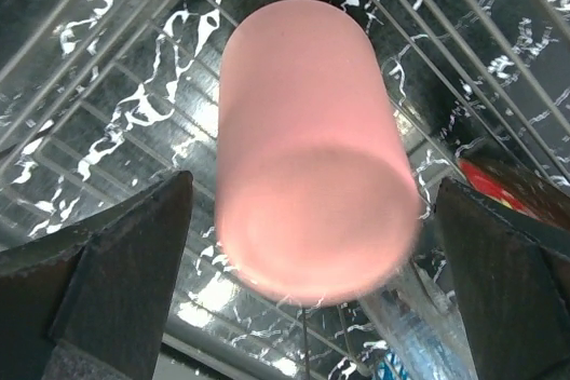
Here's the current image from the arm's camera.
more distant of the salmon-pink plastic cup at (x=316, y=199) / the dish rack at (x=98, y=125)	dish rack
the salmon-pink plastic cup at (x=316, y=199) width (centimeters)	5.6
